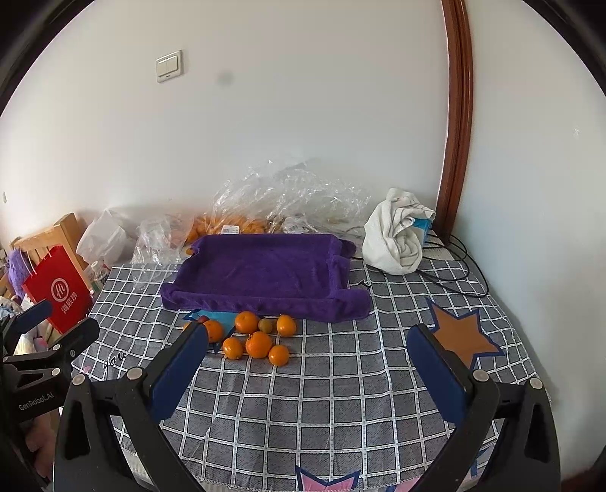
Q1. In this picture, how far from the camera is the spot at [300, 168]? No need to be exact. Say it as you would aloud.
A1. Sixty centimetres

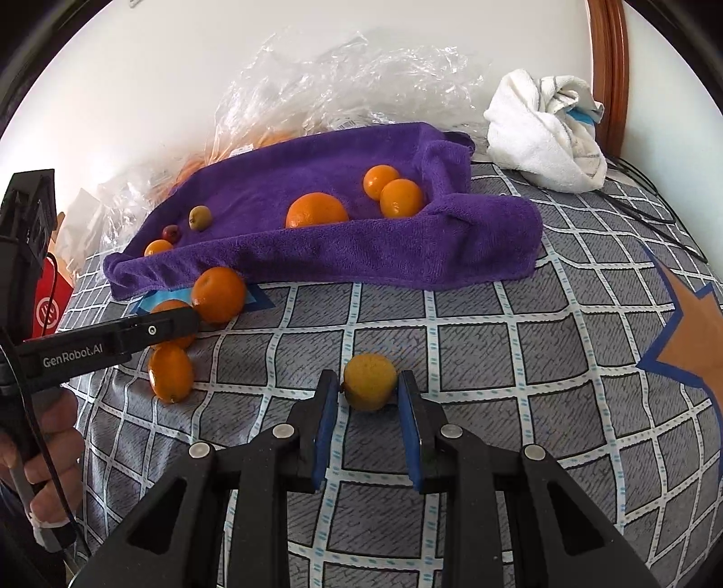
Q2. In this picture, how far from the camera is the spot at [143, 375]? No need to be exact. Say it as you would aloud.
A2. Fifteen centimetres

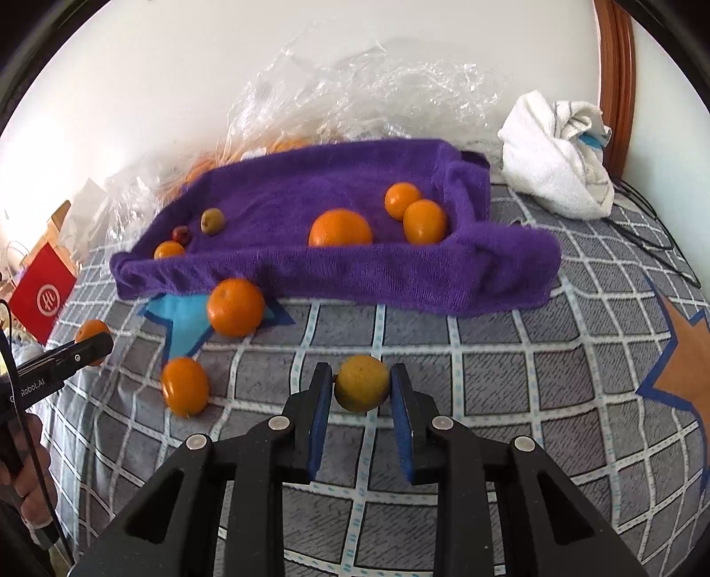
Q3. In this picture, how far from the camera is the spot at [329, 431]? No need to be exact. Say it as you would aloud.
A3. Twelve centimetres

